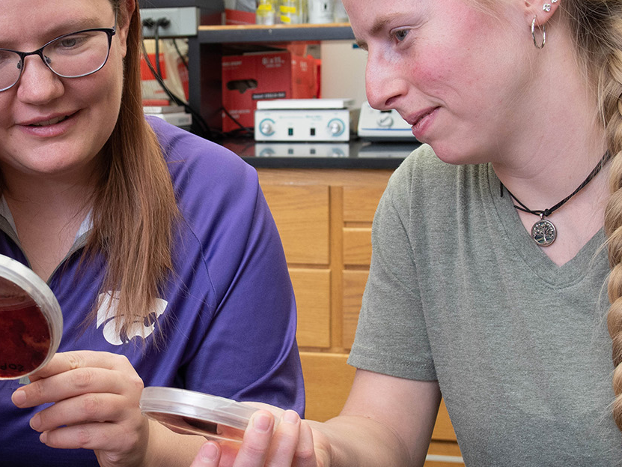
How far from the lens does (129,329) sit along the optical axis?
1.17 meters

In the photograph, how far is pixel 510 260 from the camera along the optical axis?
113cm

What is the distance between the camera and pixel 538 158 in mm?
1109

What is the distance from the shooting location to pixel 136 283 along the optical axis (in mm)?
1166

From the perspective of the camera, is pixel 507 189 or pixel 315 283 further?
pixel 315 283

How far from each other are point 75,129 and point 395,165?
5.25 feet

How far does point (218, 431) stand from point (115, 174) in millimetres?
486

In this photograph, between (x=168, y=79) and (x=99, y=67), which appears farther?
(x=168, y=79)

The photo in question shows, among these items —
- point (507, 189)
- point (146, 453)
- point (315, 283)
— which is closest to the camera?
point (146, 453)

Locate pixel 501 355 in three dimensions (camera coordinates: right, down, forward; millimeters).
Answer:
(206, 133, 1113)

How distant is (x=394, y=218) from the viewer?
1.22m

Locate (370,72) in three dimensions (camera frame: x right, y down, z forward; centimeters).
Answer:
(6, -17, 108)

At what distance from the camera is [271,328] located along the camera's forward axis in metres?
1.21

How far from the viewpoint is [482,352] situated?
1.12 metres

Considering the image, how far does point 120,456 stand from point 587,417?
489 millimetres

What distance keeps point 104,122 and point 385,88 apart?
1.11ft

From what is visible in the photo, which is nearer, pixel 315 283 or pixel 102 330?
pixel 102 330

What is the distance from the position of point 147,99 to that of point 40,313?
273 cm

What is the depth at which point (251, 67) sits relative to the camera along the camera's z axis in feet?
10.9

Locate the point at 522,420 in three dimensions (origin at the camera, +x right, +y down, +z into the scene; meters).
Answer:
(0.22, 0.20, 1.10)

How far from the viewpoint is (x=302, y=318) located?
110 inches

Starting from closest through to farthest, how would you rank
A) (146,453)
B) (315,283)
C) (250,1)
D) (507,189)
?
(146,453) < (507,189) < (315,283) < (250,1)

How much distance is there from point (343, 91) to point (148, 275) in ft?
15.4
